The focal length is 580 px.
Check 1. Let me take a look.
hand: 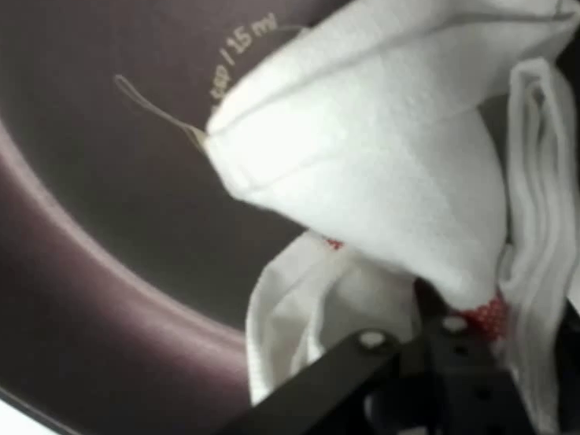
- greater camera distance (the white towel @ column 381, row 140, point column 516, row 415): the white towel @ column 381, row 140
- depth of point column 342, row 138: 14.2 cm
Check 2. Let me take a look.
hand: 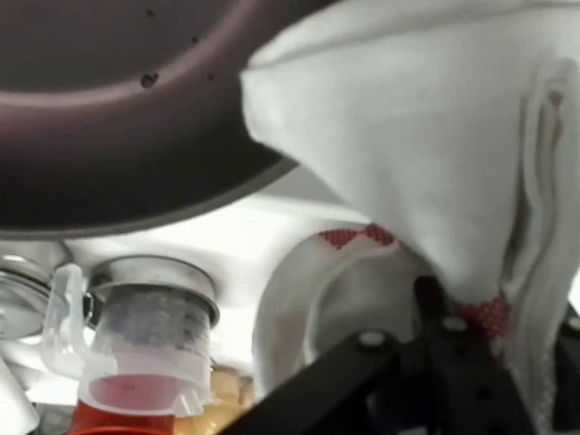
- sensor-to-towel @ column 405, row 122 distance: 14.2 cm
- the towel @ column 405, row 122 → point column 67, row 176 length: 18.7 cm
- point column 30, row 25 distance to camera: 24.4 cm
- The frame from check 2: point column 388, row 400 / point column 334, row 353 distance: 1.4 cm
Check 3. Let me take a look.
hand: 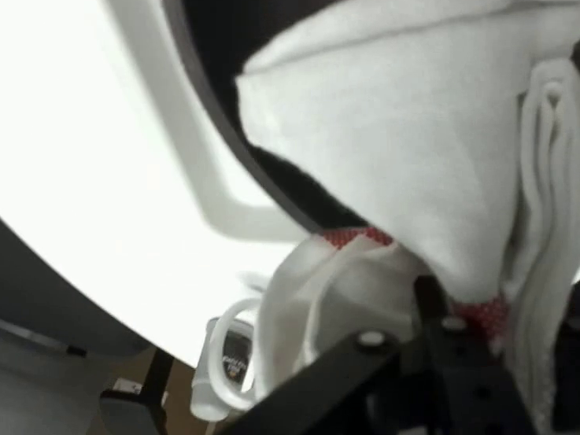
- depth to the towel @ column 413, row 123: 14.3 cm
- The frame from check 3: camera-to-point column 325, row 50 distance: 14.6 cm
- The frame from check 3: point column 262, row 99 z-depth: 15.6 cm
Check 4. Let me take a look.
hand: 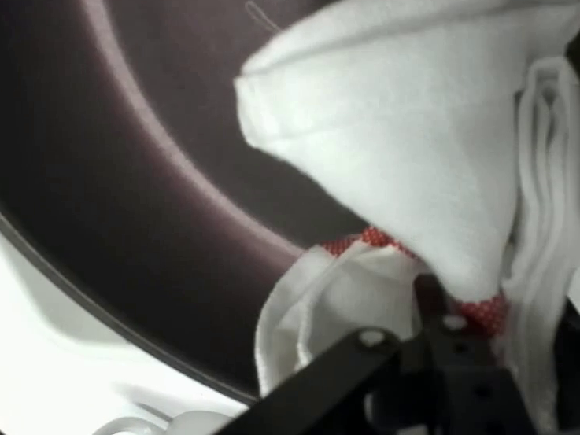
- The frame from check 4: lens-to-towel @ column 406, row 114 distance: 14.0 cm
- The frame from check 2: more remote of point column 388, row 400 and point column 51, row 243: point column 51, row 243
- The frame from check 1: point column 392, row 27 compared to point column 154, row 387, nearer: point column 392, row 27
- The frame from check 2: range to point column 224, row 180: 25.5 cm
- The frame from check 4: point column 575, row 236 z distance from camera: 13.5 cm
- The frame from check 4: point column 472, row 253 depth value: 13.7 cm
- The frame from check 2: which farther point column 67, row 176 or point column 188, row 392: point column 188, row 392
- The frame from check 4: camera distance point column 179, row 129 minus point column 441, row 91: 9.7 cm
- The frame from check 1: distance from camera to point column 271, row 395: 10.6 cm
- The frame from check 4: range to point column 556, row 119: 13.6 cm
